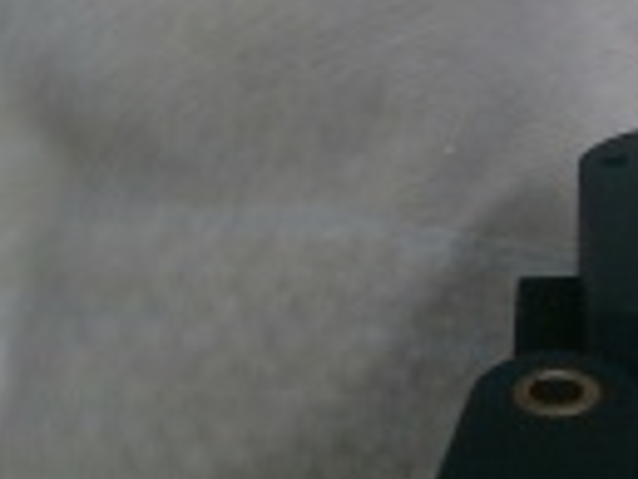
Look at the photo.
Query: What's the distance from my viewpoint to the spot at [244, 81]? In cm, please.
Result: 11.2
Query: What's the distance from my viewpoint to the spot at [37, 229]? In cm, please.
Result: 13.0
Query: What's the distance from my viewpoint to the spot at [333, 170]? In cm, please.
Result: 10.8
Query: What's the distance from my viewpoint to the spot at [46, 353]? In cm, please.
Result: 12.5
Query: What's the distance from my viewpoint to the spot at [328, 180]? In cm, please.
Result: 10.8
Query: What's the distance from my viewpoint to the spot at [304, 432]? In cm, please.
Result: 9.7
